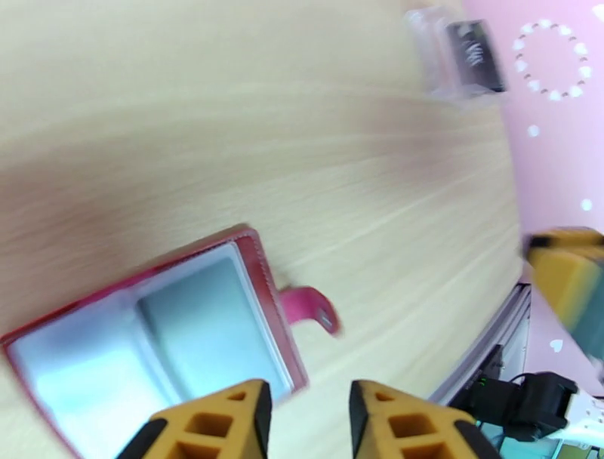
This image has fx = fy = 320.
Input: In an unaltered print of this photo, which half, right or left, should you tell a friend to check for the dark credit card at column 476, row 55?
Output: Right
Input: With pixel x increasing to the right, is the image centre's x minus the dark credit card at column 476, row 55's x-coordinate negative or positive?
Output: Negative
